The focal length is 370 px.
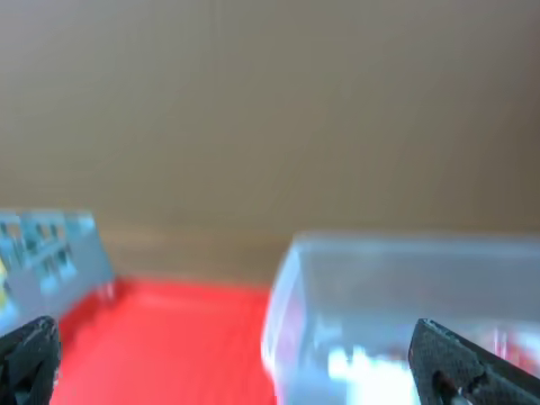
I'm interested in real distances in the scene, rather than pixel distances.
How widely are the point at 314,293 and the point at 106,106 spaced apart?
19.49 inches

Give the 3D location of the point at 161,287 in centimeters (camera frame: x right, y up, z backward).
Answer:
(-15.1, -11.8, -49.4)

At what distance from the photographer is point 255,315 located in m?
0.44

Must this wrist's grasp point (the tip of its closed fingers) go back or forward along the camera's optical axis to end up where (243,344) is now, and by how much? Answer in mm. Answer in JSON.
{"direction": "forward", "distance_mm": 297}

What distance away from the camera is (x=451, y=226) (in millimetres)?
594

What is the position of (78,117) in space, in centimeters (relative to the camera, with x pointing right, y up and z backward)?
(-36.0, 15.9, -65.1)

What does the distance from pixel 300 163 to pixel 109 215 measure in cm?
40.5

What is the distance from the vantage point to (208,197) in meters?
0.66

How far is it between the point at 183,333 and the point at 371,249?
230 millimetres

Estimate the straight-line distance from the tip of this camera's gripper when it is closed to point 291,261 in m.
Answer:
0.26

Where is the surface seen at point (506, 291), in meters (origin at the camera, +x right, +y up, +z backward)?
(0.227, -0.086, -0.373)

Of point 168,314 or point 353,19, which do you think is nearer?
point 168,314

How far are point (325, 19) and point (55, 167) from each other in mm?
576

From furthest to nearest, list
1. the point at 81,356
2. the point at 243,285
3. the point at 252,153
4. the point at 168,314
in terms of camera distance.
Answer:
the point at 252,153 → the point at 243,285 → the point at 168,314 → the point at 81,356

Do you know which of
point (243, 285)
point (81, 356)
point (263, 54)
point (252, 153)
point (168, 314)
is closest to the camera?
point (81, 356)

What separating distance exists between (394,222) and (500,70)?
25.2 centimetres

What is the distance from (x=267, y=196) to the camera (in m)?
0.64

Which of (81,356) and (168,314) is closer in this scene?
(81,356)

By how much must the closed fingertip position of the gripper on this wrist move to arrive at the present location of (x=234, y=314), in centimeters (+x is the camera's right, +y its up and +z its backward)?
(-3.4, -10.2, -34.7)

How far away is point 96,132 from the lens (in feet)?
2.15

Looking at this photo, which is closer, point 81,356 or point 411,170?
point 81,356

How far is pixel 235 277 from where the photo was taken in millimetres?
525

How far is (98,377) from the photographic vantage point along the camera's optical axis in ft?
1.18

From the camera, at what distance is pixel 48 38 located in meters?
0.60

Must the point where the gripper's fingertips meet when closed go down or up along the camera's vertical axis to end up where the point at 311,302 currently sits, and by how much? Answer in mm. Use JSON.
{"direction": "down", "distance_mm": 74}

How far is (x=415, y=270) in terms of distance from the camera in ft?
1.24

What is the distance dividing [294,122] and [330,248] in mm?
271
